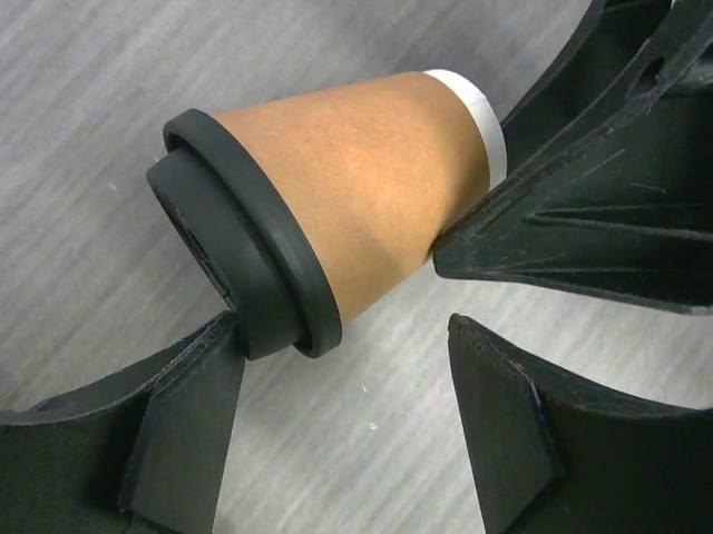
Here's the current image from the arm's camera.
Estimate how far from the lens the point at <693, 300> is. 4.6 in.
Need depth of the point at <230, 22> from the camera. 7.3 in.
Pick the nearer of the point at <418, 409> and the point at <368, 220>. The point at <368, 220>.
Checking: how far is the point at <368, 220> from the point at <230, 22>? 5.0 in.
